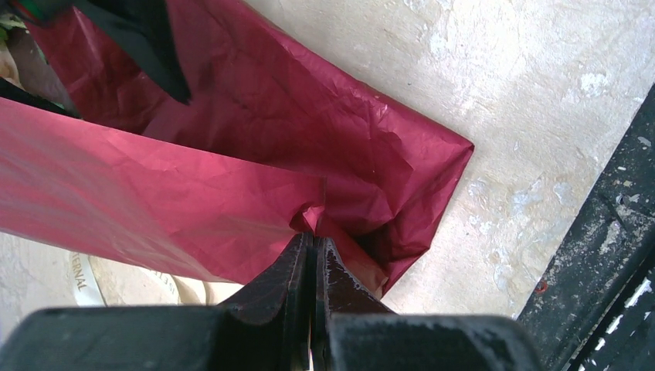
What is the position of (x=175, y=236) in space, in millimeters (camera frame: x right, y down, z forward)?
(-78, 25, 167)

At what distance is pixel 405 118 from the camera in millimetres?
188

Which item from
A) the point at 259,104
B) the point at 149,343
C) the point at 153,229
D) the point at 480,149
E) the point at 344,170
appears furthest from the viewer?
the point at 259,104

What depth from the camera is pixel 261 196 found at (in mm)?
138

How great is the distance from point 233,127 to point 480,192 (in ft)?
0.590

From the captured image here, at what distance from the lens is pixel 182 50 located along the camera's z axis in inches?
9.60

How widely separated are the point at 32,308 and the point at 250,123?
55.8 cm

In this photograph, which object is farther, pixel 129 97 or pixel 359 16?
pixel 129 97

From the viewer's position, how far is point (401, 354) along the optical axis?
0.099 ft

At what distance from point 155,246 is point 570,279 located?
24.6 cm

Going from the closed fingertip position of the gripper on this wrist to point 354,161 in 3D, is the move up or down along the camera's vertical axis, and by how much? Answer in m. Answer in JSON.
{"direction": "up", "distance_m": 0.040}

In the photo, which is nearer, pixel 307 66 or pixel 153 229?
pixel 153 229

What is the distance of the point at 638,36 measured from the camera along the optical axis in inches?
6.18

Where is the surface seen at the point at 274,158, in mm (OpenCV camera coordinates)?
(-42, -20, 245)

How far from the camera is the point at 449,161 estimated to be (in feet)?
0.606

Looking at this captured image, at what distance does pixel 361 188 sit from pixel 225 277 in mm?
96

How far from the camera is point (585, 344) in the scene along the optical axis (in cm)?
19.8

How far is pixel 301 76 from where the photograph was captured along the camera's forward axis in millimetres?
216

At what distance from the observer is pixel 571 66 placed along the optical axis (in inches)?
6.69

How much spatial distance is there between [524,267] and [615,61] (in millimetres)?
119

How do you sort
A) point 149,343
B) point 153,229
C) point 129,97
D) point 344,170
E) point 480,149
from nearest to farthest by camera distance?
point 149,343 < point 153,229 < point 480,149 < point 344,170 < point 129,97

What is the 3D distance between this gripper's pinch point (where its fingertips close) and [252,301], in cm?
7.3

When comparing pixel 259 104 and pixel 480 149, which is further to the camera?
pixel 259 104

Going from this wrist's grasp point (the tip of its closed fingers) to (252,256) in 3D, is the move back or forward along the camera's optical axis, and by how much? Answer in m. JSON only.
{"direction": "forward", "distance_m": 0.022}

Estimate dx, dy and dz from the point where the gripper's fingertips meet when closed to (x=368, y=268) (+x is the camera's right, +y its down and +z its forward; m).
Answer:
(0.030, 0.026, 0.058)

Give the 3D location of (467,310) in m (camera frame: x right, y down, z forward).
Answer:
(0.091, 0.082, 0.221)

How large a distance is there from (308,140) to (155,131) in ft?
0.486
